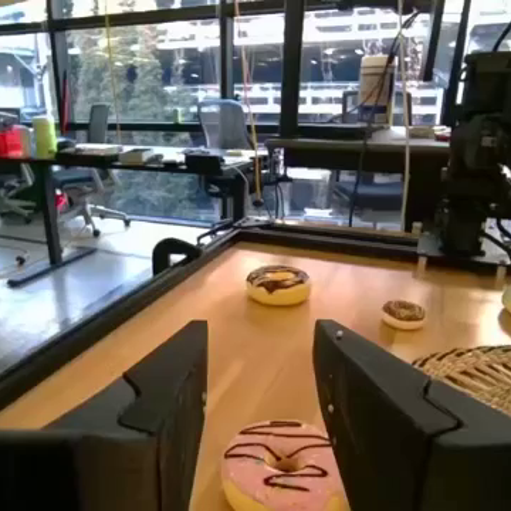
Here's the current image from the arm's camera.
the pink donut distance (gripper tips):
21.3 centimeters
